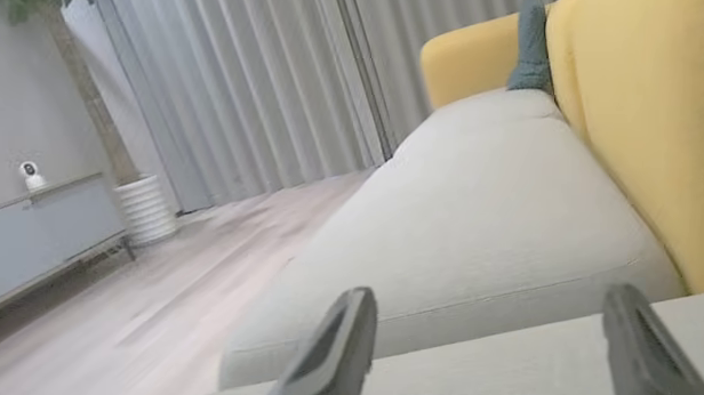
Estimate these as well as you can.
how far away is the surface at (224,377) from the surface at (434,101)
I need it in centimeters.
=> Looks like 235.5 cm.
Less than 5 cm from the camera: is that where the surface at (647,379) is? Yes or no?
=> no
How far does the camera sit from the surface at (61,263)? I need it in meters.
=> I'd say 2.855 m.
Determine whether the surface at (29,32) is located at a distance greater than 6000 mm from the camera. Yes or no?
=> no
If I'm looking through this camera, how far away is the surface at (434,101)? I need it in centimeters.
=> About 287.4 cm from the camera.
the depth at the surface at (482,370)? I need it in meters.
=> That's 0.370 m.
